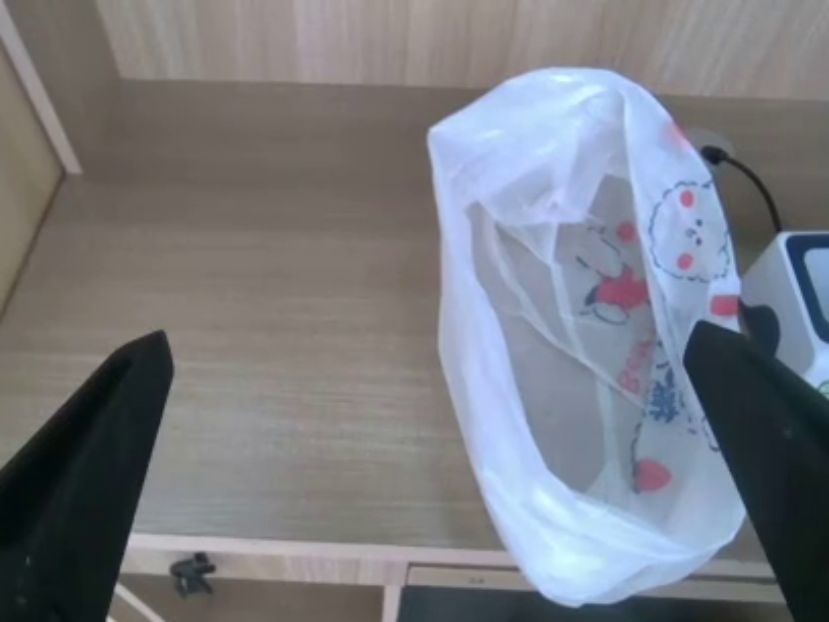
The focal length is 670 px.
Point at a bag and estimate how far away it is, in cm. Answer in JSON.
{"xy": [588, 251], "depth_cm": 52.1}
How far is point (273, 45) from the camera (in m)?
0.61
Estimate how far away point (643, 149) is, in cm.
45.1
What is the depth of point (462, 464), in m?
0.43
